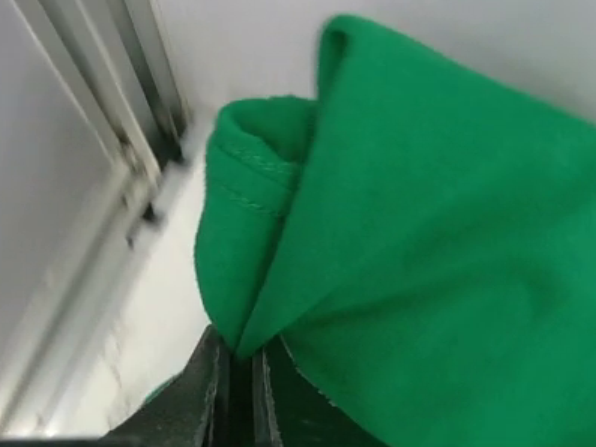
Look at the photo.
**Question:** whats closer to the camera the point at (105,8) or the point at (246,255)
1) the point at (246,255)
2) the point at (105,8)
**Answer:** 1

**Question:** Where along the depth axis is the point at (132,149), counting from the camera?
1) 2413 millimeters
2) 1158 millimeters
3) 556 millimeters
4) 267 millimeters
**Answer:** 4

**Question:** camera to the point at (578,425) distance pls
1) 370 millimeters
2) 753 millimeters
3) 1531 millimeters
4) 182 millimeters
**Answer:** 4

